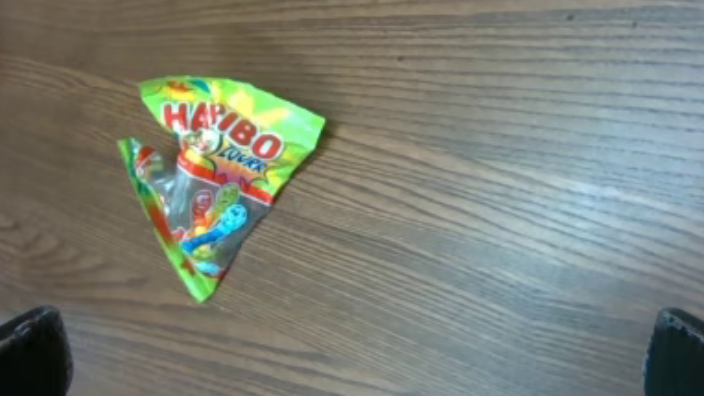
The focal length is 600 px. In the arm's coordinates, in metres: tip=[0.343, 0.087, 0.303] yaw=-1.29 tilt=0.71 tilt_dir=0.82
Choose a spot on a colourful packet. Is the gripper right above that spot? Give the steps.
Colourful packet: at (246, 133)
Spot straight below the gripper: (556, 253)
Error right in the picture ≈ -0.213 m
Error up in the picture ≈ 0.083 m
Picture right, in the arm's axes = (cos(yaw), sin(yaw)) = (cos(-1.29), sin(-1.29)) = (0.277, -0.961)
Picture up, in the arm's axes = (-sin(yaw), cos(yaw)) = (0.961, 0.277)
Move = error right × picture right + error up × picture up = -0.213 × (0.277, -0.961) + 0.083 × (0.961, 0.277) = (0.021, 0.228) m
New position = tip + move = (0.343, 0.087) + (0.021, 0.228) = (0.364, 0.315) m
Length of the move = √(0.021² + 0.228²) = 0.229 m
Lined up (within 0.02 m)? 0.229 ≥ 0.02, so no
